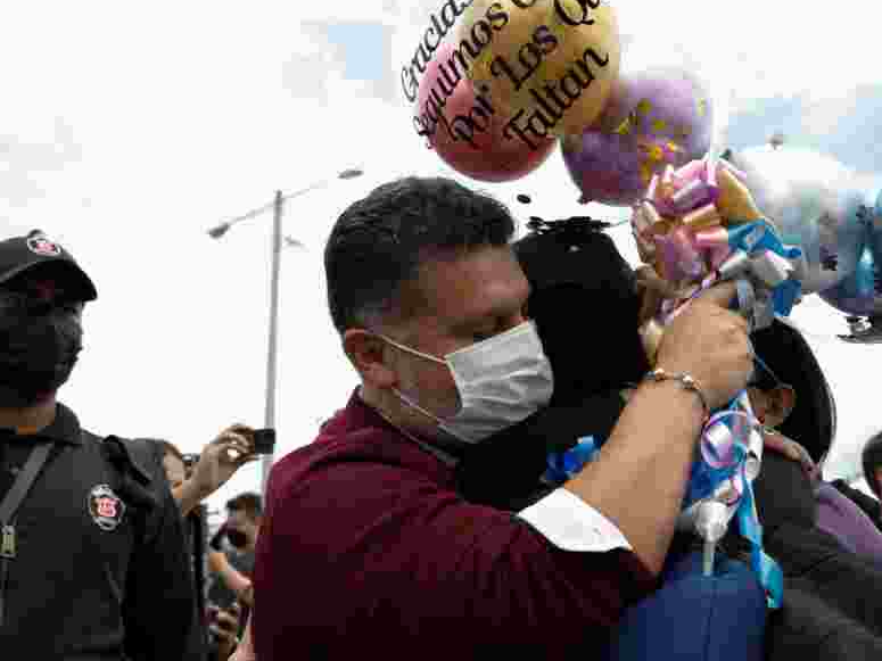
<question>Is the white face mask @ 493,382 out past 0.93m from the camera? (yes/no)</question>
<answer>Yes</answer>
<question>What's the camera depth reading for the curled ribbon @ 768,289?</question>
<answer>Approximately 1.95m</answer>
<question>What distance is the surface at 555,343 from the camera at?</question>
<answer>Approximately 2.03m</answer>
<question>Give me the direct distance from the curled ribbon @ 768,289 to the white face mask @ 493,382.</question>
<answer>Approximately 0.36m</answer>
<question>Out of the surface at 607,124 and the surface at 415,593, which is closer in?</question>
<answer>The surface at 415,593</answer>
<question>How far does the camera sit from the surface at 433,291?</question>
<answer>Approximately 2.00m</answer>
